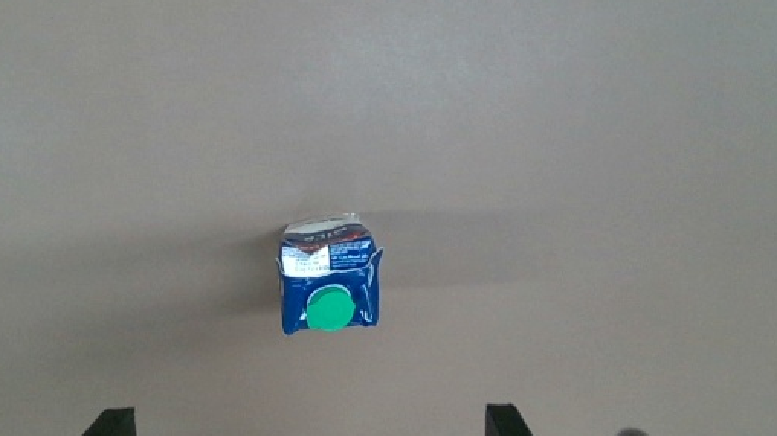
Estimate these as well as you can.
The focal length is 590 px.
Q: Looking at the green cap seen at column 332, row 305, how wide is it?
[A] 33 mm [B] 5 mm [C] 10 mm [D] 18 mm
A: [A] 33 mm
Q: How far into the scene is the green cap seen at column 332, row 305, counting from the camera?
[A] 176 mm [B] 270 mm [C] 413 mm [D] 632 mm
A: [C] 413 mm
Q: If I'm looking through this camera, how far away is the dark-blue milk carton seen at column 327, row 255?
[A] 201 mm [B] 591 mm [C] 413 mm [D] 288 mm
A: [C] 413 mm
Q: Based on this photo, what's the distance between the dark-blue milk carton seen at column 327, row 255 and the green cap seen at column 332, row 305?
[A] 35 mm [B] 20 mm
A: [A] 35 mm
